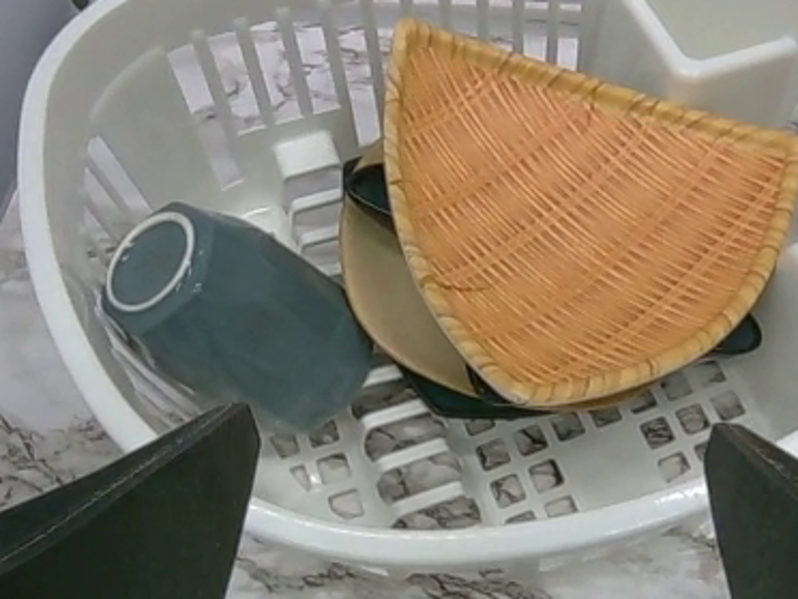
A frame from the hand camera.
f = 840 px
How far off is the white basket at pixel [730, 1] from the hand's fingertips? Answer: 16.3in
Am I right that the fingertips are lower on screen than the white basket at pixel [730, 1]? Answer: yes
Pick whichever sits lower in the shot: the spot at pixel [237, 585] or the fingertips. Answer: the spot at pixel [237, 585]
